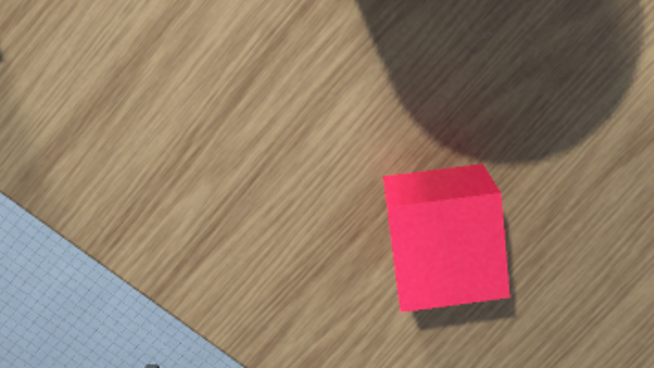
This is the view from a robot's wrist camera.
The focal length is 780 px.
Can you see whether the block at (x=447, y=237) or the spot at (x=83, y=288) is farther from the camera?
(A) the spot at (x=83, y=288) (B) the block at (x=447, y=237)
(A)
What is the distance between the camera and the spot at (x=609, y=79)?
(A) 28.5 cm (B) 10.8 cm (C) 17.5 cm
(A)
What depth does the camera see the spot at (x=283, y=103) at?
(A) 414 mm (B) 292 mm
(B)
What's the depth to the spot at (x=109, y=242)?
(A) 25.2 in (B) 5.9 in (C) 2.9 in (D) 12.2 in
(D)
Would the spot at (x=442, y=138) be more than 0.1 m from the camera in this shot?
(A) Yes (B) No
(A)
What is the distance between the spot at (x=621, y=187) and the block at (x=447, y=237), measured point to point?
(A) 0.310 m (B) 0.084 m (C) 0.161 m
(B)
